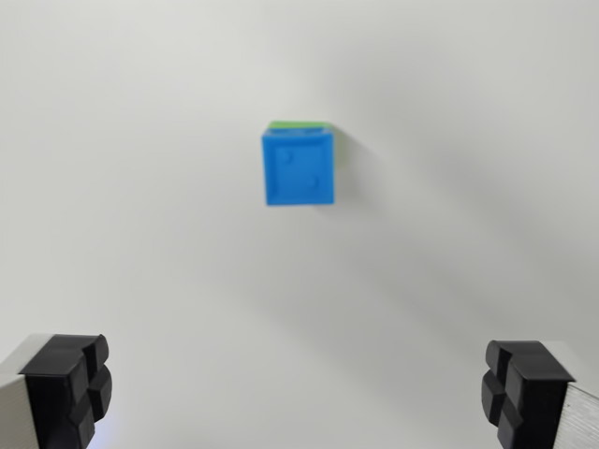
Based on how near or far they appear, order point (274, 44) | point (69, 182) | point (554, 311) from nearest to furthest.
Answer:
point (274, 44) < point (69, 182) < point (554, 311)

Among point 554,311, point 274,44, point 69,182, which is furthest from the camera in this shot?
point 554,311

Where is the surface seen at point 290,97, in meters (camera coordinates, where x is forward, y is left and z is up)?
(0.443, 0.015, 0.120)

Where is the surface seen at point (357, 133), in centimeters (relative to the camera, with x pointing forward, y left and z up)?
(45.3, -4.9, 8.9)

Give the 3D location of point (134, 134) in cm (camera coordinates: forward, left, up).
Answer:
(45.3, 16.4, 8.8)

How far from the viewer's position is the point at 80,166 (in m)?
0.461

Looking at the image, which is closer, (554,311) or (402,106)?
(402,106)

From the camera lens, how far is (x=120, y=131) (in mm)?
452

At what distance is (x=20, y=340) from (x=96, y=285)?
11.1cm

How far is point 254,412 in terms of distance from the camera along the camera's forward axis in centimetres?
54.1

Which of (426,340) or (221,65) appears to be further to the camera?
(426,340)

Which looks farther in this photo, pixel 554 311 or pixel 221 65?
pixel 554 311

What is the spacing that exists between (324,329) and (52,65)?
1.207 ft

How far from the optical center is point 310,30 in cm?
42.7

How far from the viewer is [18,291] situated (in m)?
0.499

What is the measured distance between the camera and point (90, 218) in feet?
1.562

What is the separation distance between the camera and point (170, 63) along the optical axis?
43.5cm

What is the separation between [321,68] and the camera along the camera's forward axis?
1.432 ft

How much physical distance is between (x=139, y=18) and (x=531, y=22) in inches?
13.72

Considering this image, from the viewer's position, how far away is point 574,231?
48.1 cm

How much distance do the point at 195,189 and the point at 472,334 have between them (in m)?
0.330

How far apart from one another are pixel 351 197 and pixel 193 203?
15.7 cm

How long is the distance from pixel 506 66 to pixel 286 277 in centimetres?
29.1
